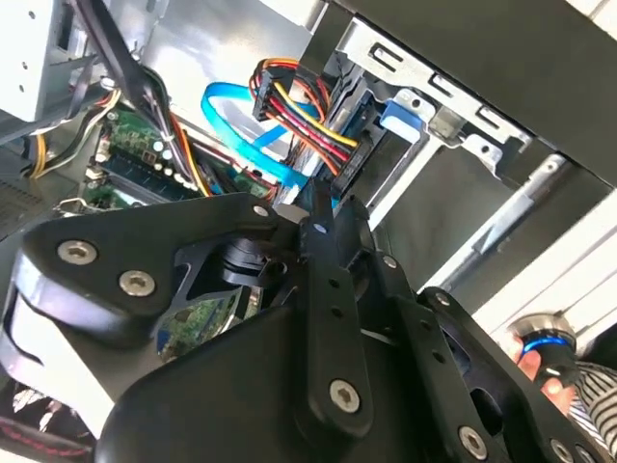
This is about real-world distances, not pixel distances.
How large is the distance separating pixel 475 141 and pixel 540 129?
0.081ft

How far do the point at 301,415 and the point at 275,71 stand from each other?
131mm

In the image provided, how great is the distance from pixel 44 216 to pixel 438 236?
0.313 m

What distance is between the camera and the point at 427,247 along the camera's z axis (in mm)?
251

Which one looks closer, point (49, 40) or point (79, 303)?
point (79, 303)

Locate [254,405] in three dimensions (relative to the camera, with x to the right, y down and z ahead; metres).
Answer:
(-0.009, 0.030, 0.065)

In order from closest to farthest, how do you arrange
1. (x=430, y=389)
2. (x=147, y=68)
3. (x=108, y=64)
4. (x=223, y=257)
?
(x=430, y=389), (x=223, y=257), (x=108, y=64), (x=147, y=68)

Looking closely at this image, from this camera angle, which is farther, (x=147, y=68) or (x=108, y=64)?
(x=147, y=68)

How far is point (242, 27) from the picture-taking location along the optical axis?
0.932 ft

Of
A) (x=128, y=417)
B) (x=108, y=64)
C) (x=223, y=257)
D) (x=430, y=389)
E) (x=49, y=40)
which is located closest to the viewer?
(x=128, y=417)

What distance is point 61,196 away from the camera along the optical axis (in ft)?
1.093

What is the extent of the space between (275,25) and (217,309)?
0.921ft

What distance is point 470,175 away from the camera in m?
0.232

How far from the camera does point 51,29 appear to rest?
0.145 metres

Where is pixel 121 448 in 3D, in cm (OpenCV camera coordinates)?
(-2.5, 3.0, 5.1)

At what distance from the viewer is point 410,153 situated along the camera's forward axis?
0.550 ft

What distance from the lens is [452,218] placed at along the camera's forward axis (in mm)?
233

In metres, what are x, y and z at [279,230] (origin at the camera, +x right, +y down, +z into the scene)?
(-0.009, 0.000, 0.116)

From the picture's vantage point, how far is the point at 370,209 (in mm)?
182

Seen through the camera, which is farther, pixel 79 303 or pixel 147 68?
pixel 147 68

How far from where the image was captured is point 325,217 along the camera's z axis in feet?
0.433

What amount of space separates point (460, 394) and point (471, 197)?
0.161 m

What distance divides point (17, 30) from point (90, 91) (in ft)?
0.420
